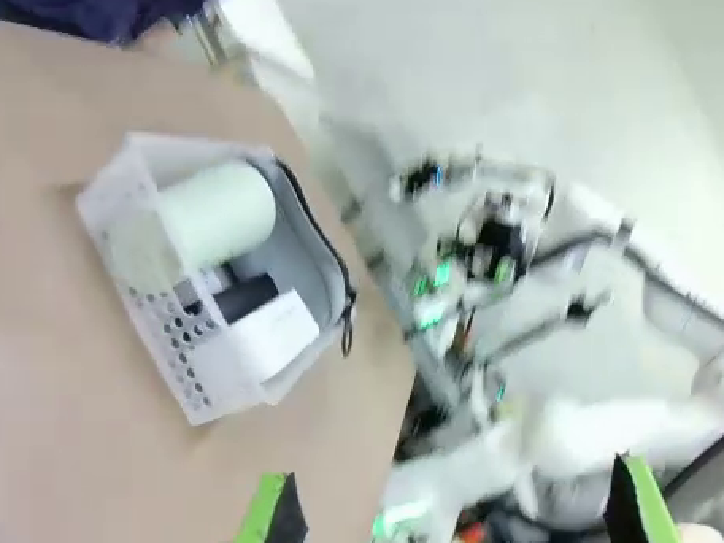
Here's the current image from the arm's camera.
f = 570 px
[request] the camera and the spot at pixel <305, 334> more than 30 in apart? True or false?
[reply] False.
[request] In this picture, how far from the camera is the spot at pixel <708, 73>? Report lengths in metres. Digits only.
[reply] 2.476
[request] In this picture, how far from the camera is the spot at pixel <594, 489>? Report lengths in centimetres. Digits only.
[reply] 81.9
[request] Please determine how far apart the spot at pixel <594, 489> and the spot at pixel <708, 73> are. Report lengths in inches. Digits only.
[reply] 101.8
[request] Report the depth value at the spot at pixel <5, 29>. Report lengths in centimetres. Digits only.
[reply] 40.6
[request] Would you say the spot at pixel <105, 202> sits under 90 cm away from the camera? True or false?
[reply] True.
